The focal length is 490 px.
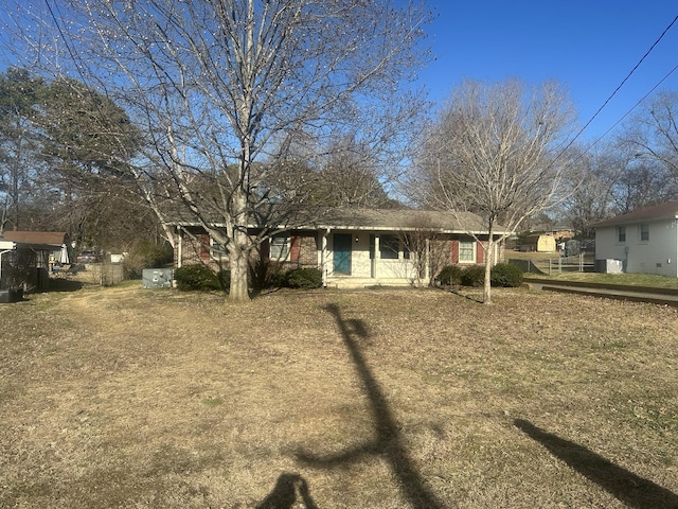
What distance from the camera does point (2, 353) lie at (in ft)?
25.5

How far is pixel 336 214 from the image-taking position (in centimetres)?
2006

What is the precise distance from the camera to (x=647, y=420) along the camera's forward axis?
483 centimetres

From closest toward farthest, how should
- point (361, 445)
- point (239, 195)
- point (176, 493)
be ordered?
point (176, 493)
point (361, 445)
point (239, 195)

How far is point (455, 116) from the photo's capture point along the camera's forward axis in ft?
60.2

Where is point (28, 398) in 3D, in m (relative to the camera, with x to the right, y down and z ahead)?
(-3.46, 1.60, 5.49)

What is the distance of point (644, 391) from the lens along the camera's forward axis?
5766 mm

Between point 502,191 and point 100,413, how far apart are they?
11.5m

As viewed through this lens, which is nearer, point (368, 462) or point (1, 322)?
point (368, 462)

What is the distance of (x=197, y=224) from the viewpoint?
56.5 feet

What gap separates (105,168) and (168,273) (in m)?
4.41

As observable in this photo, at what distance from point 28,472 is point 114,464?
2.01ft

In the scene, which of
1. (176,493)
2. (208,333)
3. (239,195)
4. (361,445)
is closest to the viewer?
(176,493)

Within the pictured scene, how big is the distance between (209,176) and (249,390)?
826 cm

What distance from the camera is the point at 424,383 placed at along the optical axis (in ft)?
20.0

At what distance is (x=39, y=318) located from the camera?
1152cm

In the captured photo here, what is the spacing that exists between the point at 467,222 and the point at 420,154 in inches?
358

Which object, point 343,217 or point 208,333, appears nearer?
point 208,333

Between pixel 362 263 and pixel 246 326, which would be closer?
pixel 246 326

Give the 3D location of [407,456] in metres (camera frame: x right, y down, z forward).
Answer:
(0.56, 1.64, 4.01)

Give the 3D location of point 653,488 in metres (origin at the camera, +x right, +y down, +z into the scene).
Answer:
(2.20, 1.64, 3.46)

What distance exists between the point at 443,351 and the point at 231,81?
7918 mm

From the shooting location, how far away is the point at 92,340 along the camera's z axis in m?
8.76
